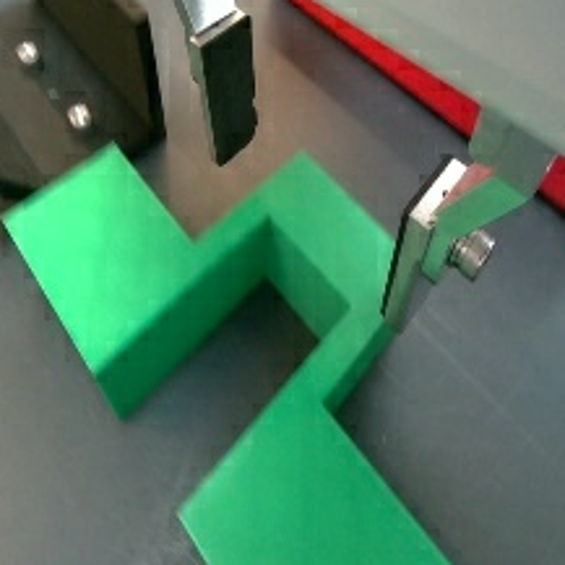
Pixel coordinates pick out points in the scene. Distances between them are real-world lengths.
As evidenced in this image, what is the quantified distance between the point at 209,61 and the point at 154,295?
62mm

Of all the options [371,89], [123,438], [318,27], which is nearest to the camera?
[123,438]

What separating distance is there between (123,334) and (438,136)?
0.593ft

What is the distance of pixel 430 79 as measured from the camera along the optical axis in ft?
0.725

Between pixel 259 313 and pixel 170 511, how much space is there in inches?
2.54

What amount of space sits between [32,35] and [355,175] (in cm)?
18.7

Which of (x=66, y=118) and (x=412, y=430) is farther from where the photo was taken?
(x=66, y=118)

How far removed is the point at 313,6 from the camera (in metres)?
0.257

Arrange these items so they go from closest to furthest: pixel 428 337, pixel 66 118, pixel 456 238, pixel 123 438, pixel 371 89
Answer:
1. pixel 456 238
2. pixel 123 438
3. pixel 428 337
4. pixel 66 118
5. pixel 371 89

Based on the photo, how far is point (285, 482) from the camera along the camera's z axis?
0.109 meters

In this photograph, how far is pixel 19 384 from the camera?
0.147m

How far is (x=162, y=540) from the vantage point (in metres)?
0.127

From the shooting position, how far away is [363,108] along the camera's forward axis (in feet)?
0.752

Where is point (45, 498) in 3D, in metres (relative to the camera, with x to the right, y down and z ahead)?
(-0.077, 0.053, 0.131)

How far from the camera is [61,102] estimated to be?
20.5 centimetres

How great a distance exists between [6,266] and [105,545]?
0.099 meters

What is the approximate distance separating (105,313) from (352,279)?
8.1 cm

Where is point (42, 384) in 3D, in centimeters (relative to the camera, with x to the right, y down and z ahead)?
(-8.8, 2.8, 14.8)

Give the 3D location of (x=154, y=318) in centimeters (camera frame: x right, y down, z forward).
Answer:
(-4.1, 0.9, 13.0)

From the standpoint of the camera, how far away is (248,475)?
0.109 meters

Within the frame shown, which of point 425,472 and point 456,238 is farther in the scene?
point 425,472

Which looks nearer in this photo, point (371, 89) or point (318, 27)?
point (371, 89)

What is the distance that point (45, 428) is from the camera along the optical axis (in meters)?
0.141
